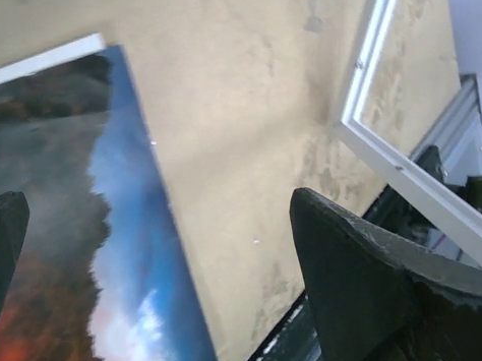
The arm's lateral step to align the jaws with the frame bar near [481, 239] is 9 inches right.
Projected onto the approach axis, the distance from the fingertips to the frame bar near [481, 239] comes to 3 inches.
Moving straight along its axis, the tool tip reaches the level of the white bar near [89, 44] after 6 inches.
The left/right gap between the gripper fingers and the white bar near [89, 44] measures 2 inches left.
